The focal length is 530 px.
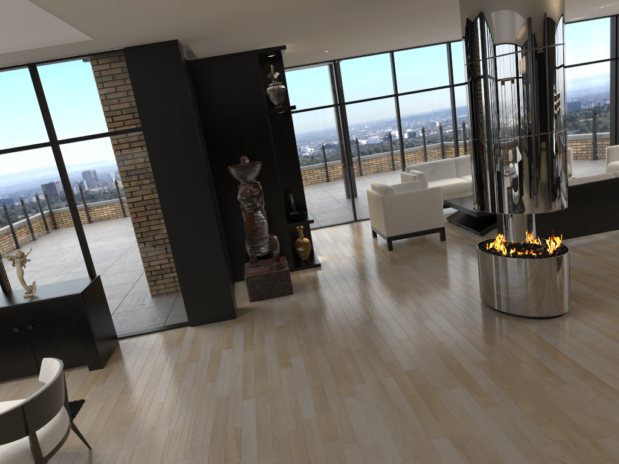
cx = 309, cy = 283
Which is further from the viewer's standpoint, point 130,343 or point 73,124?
point 130,343

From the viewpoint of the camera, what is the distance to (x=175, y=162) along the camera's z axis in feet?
16.8

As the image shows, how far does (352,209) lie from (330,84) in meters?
2.14

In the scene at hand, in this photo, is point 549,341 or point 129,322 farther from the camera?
point 129,322

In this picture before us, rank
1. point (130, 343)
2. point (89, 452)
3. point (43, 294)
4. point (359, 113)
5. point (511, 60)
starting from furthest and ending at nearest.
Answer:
point (359, 113)
point (130, 343)
point (43, 294)
point (511, 60)
point (89, 452)

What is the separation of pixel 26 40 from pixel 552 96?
404 cm

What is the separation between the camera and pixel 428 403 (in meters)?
3.45

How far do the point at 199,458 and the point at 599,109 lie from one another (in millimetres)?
9579

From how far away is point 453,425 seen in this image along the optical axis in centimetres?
317

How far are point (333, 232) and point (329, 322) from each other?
410 centimetres

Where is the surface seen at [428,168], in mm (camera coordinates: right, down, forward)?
(2040, -1973, 9165)

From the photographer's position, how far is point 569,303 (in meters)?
4.38

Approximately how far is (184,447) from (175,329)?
7.69 feet

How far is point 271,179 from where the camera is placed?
668 cm

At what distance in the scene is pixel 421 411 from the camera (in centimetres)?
337

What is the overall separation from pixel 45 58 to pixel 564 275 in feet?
15.7

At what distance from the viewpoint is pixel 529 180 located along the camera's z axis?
406 cm

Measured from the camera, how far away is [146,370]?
15.4 ft

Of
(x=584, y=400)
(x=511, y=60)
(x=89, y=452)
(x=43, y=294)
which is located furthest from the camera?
(x=43, y=294)

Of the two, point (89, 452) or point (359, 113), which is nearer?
point (89, 452)

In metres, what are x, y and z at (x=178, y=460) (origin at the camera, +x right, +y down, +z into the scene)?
(-0.81, 1.09, 3.28)

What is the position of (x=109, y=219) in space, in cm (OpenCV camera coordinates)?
(-198, -63, 530)

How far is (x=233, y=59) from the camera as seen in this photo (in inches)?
246
